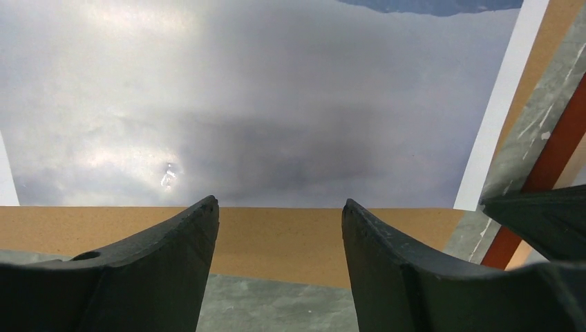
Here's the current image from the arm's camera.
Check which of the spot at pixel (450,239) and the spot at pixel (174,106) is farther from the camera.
the spot at pixel (450,239)
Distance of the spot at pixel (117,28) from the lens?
~13.7 centimetres
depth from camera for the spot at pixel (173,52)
~14.5 centimetres
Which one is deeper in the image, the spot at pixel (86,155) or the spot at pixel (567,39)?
the spot at pixel (567,39)
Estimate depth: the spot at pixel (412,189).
~20.2 centimetres
